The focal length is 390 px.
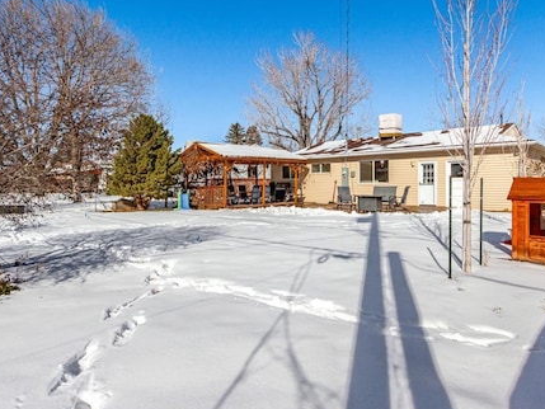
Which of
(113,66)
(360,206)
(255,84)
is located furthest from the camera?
(255,84)

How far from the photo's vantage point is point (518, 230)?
5558mm

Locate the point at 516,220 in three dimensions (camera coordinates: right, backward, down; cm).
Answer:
(365, -559, 24)

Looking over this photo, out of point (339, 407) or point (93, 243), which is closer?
point (339, 407)

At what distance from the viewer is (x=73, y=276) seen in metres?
5.86

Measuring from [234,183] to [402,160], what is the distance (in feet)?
28.3

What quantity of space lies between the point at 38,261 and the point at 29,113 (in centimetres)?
303

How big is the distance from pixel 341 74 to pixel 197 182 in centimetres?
1467

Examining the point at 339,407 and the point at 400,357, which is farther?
the point at 400,357

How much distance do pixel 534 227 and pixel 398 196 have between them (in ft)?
32.6

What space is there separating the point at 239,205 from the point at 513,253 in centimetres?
1282

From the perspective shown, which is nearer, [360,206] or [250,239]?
[250,239]

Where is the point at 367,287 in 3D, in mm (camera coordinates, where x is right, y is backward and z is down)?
(1118, -4540, 956)

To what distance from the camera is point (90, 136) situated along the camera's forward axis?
595 cm

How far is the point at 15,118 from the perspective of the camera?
4.95m

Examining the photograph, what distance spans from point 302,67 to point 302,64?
0.27 meters

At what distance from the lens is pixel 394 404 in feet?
7.41

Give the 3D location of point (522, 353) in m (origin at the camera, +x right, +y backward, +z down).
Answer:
(1.82, -2.77, 1.08)

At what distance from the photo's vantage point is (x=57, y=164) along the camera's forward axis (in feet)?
17.5

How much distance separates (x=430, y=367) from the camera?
2645 mm

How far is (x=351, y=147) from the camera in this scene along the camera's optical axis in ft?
59.6

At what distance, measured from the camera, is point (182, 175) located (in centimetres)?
1930

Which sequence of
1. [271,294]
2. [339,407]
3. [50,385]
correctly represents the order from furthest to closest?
[271,294], [50,385], [339,407]
